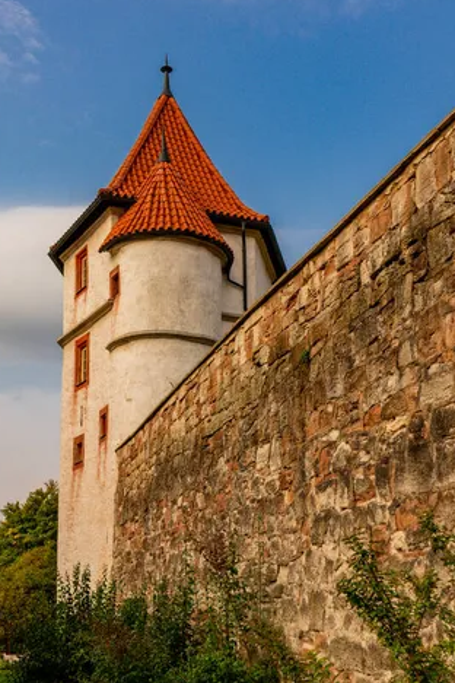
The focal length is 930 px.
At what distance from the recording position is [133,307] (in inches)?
773

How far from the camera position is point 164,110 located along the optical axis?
25.9 m

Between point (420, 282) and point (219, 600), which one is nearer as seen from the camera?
point (420, 282)

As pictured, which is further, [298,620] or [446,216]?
[298,620]

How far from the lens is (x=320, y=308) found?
6989 millimetres

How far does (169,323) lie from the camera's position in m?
19.2

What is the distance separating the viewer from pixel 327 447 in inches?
258

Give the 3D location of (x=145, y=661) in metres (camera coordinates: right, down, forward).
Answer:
(-0.70, 2.73, 7.87)

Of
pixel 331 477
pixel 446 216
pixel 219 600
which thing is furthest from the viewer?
pixel 219 600

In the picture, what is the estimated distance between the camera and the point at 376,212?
20.1 feet

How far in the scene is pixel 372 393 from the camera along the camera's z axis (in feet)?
19.3

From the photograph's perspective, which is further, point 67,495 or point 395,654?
point 67,495

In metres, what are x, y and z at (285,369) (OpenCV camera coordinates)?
(0.47, 0.23, 7.64)

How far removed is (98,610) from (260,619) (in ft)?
15.3

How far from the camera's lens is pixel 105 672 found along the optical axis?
8122 millimetres

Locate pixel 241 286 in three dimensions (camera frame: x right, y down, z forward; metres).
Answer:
(0.32, -1.27, 21.78)

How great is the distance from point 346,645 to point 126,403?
1343 centimetres

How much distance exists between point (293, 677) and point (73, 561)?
1593 centimetres

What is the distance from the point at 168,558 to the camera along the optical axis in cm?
1144

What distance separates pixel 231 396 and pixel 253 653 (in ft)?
8.64

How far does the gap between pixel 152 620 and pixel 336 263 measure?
432 cm

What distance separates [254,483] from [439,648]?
3.85 metres

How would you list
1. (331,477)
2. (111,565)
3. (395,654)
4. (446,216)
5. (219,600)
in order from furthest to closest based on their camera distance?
(111,565) → (219,600) → (331,477) → (446,216) → (395,654)
